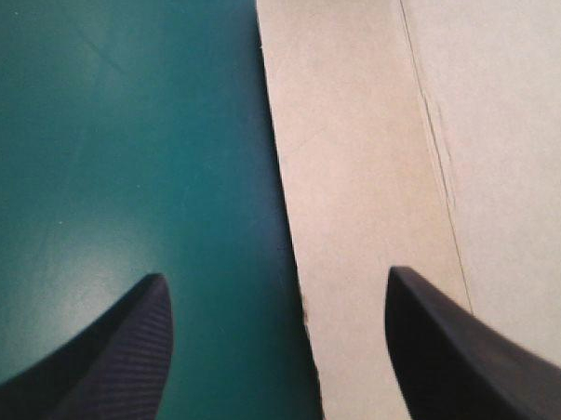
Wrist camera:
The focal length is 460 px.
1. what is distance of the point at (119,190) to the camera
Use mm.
It's 268 mm away.
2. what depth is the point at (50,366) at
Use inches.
3.1 in or so.
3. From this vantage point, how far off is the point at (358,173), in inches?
Looks like 10.4 in.
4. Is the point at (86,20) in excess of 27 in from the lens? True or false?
False
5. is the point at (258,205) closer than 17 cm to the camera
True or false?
False
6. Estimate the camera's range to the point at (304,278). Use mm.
I'd estimate 256 mm.
